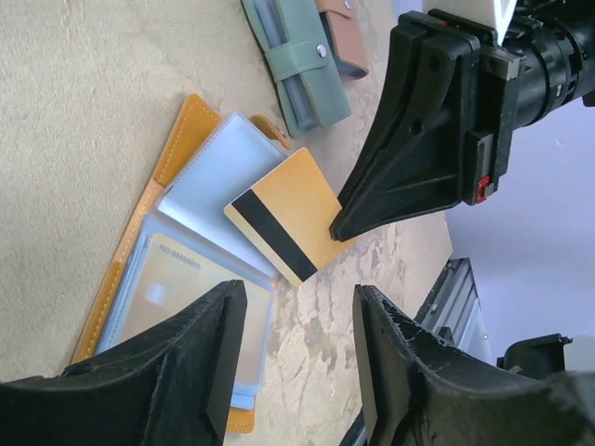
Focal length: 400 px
1. If the gripper moves 13 cm in the direction it points, is it still short of the card holder at (284, 20), or not? Return a boolean.
true
2. to reach the card holder at (284, 20) do the jaws go right? Return a boolean.
false
3. Can you confirm the jaws are lined up with the striped yellow credit card to within 5 cm? Return a boolean.
true
4. What's the forward offset of the striped yellow credit card from the fingertips along the tool axis? Report lengths in cm.
7.4 cm
